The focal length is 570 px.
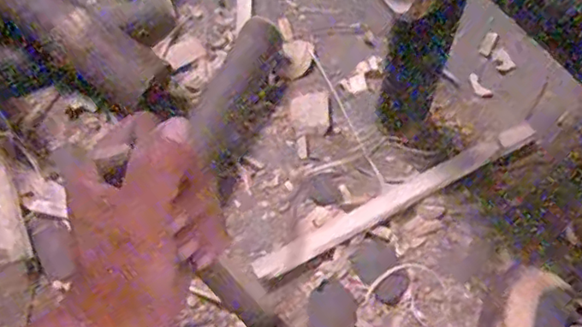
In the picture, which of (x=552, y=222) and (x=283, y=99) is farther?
(x=283, y=99)

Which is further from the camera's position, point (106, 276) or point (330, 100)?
point (330, 100)

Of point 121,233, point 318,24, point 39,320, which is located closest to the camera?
point 39,320

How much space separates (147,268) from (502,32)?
21.62 inches

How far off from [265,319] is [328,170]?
19.1cm

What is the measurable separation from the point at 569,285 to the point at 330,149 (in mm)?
304

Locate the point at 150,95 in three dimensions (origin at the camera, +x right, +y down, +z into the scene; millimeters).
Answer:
(-188, -91, 764)

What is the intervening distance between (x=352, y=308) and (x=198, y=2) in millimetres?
467

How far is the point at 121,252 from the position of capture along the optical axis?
66.6 cm

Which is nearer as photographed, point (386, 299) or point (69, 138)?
point (386, 299)

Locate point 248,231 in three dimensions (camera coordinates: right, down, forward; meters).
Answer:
(-0.049, 0.079, 0.663)

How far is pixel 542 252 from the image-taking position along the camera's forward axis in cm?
63.5

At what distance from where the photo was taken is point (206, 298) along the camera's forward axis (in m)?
0.63

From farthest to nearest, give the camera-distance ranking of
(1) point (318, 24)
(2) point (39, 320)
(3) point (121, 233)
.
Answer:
1. (1) point (318, 24)
2. (3) point (121, 233)
3. (2) point (39, 320)

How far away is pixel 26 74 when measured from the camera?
0.68m

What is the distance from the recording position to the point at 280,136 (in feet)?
2.35

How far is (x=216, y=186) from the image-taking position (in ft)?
2.27

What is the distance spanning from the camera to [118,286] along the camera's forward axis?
0.64 meters

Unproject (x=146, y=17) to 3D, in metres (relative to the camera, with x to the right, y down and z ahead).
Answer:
(-0.194, -0.197, 0.770)

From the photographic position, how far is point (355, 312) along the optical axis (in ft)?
2.01

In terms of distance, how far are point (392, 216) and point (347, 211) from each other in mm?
51

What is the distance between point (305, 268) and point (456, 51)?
1.160 ft

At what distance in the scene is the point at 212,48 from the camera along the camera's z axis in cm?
79.3
